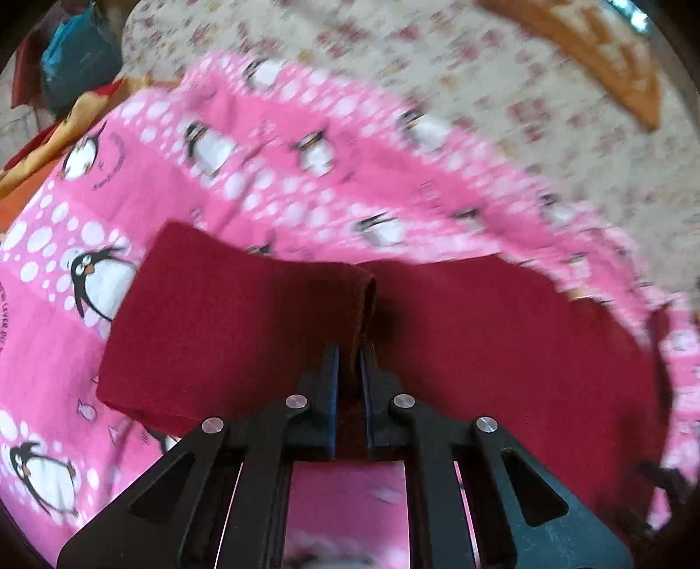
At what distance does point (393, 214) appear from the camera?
26.9cm

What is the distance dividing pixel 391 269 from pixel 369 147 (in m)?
0.148

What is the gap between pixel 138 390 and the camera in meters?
0.098

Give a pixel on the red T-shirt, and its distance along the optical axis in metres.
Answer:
(503, 333), 0.170 metres

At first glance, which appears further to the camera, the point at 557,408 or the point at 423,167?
the point at 423,167

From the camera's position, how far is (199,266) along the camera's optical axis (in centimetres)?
13.9

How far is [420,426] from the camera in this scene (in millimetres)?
66

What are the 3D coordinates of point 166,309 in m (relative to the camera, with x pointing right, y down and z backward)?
(-0.097, 0.012, -0.122)

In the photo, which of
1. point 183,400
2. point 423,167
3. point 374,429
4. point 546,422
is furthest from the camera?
point 423,167

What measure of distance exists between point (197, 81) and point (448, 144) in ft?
0.951

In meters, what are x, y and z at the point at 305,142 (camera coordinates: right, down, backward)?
(-0.042, -0.146, -0.244)

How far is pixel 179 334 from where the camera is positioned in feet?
0.393

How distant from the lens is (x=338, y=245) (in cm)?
23.4

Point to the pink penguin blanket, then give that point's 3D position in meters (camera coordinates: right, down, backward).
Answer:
(131,184), at (-0.154, -0.073, -0.137)

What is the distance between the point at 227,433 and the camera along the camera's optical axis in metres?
0.062

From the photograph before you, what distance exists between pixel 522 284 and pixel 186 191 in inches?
11.83

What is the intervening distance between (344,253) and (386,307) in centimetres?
8.3

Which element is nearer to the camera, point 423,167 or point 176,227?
point 176,227

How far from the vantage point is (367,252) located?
0.234 m
